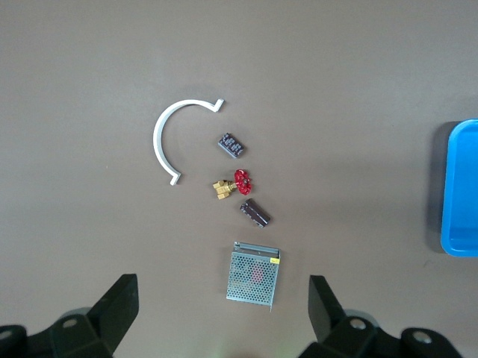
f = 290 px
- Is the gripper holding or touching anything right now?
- No, the gripper's black fingers are open and aren't holding or touching anything.
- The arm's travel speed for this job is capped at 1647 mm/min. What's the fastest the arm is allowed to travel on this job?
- The arm is allowed to travel at up to 1647 mm/min.
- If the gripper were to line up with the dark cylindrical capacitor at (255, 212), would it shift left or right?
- Right
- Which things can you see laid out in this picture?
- There's a white curved piece, two dark cylindrical capacitors, a small gold and red part, a perforated metal box, part of a blue tray and the black gripper fingers on a grey surface.
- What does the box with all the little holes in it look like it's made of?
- It looks like it's made of perforated metal.
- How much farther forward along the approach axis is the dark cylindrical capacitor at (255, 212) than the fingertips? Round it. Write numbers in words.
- Seventeen inches
